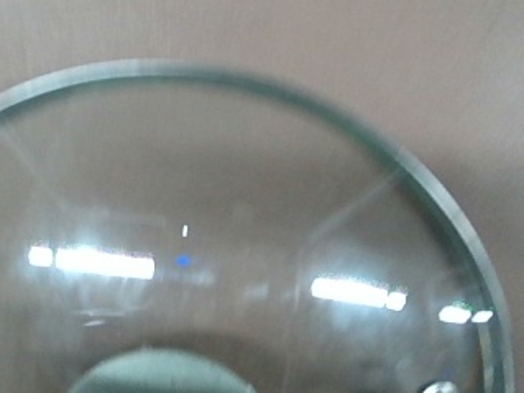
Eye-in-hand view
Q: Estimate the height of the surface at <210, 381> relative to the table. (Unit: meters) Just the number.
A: 0.038
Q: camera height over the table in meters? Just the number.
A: 0.215
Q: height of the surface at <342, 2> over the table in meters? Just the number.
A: 0.000
